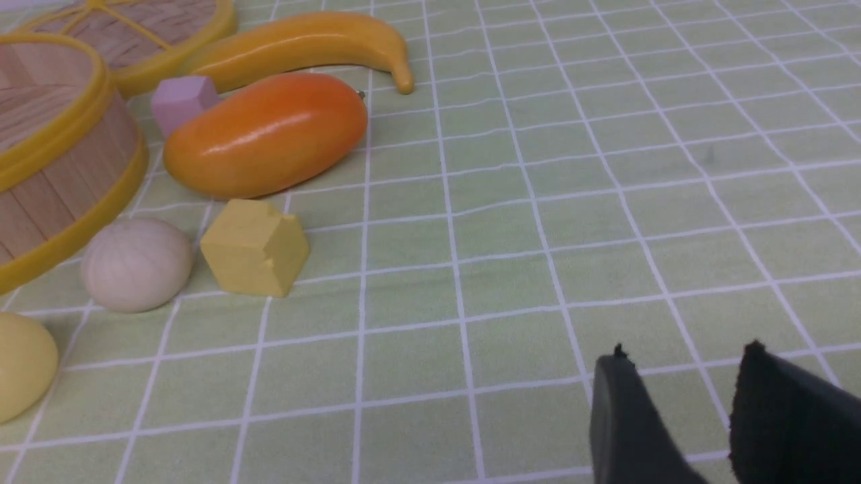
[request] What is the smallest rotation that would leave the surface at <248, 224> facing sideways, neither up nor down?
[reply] 88 deg.
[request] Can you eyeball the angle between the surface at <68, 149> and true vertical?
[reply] 2 deg.
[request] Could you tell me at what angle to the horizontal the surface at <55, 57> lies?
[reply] 84 deg.
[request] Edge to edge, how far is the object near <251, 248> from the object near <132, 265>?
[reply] 1.5 cm.
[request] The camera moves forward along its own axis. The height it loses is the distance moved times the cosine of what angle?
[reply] 47 deg.
